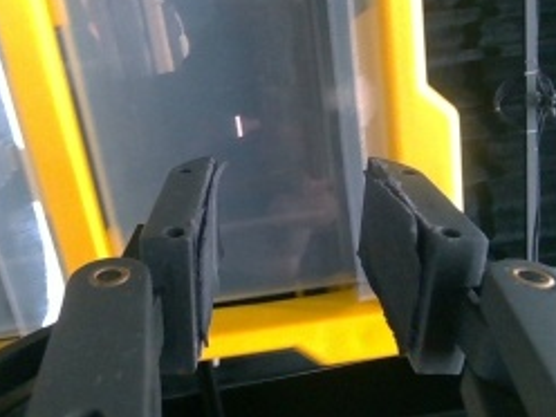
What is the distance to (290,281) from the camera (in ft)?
0.49

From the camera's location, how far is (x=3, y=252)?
13.0 centimetres

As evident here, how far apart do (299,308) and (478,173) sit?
85.12 inches

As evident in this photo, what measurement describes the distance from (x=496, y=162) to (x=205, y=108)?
7.234 feet

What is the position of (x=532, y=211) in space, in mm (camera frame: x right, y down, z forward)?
(1102, 12, 2173)

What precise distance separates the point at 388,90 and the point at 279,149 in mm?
34

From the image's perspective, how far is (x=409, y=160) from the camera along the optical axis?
12.9 cm

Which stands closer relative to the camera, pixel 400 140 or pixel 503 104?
pixel 400 140

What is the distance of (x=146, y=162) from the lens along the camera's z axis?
13.7cm

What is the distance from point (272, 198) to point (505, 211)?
2.27 meters

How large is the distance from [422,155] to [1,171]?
111mm

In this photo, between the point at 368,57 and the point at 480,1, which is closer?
the point at 368,57

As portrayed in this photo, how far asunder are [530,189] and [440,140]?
227.7 cm

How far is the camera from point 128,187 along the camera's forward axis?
13.9cm

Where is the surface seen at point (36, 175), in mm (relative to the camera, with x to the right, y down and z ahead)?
(-66, -9, 129)

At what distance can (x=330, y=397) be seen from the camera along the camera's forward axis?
4.263 feet

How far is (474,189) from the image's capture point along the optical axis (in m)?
2.15

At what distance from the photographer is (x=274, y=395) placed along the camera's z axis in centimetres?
127.9

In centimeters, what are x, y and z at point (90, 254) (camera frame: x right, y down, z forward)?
(-5.4, 1.3, 13.9)

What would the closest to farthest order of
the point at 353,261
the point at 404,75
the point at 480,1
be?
1. the point at 404,75
2. the point at 353,261
3. the point at 480,1

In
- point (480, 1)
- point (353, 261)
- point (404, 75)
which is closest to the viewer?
point (404, 75)

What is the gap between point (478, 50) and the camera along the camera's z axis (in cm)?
199.7

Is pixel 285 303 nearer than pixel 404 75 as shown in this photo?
No
